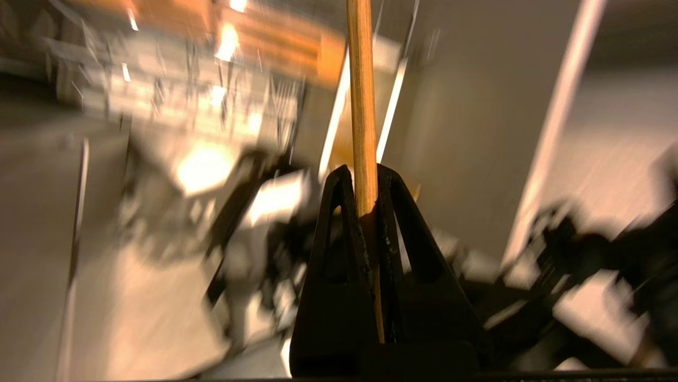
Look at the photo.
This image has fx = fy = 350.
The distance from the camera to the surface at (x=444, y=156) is 36.7 centimeters.
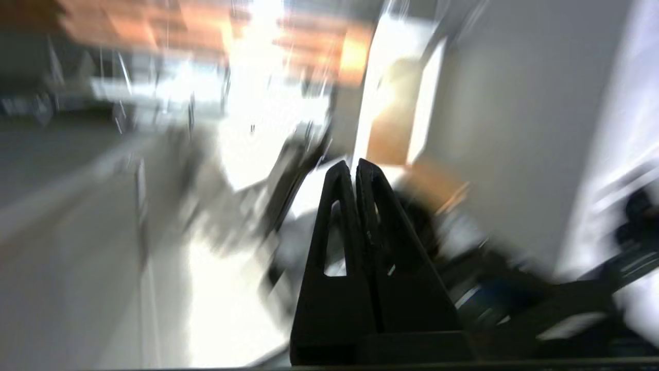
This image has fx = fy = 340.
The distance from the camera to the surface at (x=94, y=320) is 30.9 centimeters.
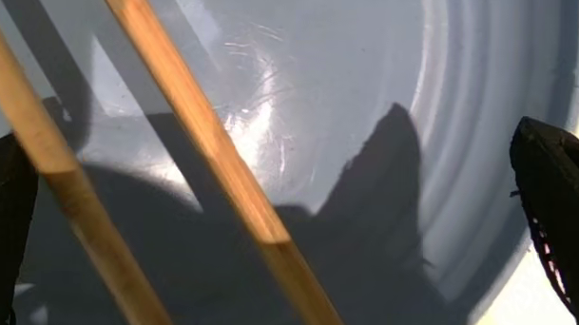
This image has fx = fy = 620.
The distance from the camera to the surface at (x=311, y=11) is 16.9 centimeters.
